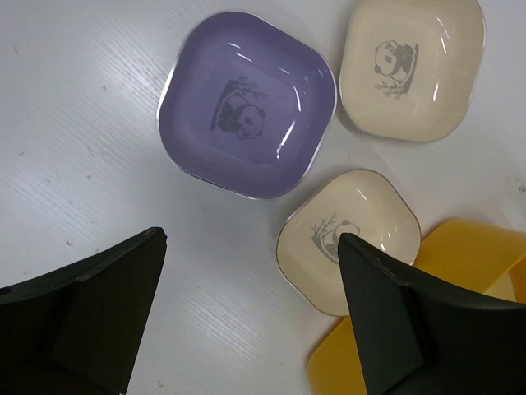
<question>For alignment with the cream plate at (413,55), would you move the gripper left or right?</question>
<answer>Right</answer>
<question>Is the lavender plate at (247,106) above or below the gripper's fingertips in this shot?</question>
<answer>Above</answer>
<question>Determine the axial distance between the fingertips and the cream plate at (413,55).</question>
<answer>245 millimeters</answer>
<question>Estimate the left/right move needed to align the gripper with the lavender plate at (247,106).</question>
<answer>Left: 10 millimeters</answer>
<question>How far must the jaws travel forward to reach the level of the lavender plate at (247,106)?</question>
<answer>184 millimeters</answer>
